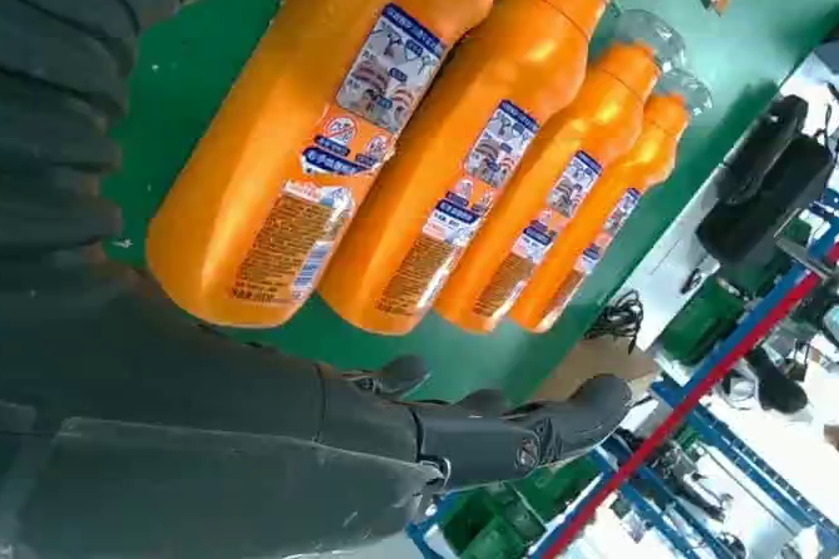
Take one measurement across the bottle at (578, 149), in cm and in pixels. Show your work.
Real size ≈ 28.9 cm
Edge pixels: (456, 325), (666, 24)
Size in pixels = sqrt((666 - 456)^2 + (325 - 24)^2) = 367 px
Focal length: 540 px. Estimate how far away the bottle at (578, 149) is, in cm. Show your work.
Depth = focal length * real size / size in pixels = 540 * 28.9 / 367 = 42.5 cm
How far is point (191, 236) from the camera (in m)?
0.252
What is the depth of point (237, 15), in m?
0.244
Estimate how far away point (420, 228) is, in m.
0.339
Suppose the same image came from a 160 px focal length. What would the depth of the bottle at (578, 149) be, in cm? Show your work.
Depth = focal length * real size / size in pixels = 160 * 28.9 / 367 = 12.6 cm
